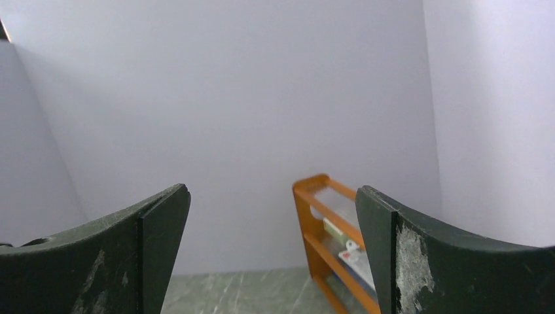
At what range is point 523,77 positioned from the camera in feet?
1.23

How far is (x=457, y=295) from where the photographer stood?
63 mm

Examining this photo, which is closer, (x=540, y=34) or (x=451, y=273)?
(x=451, y=273)

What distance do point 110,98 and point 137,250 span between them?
0.96 meters

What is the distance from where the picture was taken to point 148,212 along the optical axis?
10.4 cm

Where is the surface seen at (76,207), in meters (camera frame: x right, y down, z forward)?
(-0.733, 0.185, 1.001)

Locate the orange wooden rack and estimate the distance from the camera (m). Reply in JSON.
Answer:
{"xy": [315, 227], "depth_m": 0.787}

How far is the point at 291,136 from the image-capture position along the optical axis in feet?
2.67

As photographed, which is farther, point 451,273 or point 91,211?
point 91,211

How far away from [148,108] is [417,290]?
0.94 m

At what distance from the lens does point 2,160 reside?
2.639 feet

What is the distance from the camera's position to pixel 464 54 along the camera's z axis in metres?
0.53

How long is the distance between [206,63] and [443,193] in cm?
74.7

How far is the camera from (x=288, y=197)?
86.0 centimetres

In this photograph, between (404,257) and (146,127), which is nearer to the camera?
(404,257)

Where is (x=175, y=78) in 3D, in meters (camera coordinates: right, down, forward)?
(-0.319, -0.228, 0.839)

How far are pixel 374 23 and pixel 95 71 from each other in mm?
839

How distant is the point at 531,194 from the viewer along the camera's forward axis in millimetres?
396
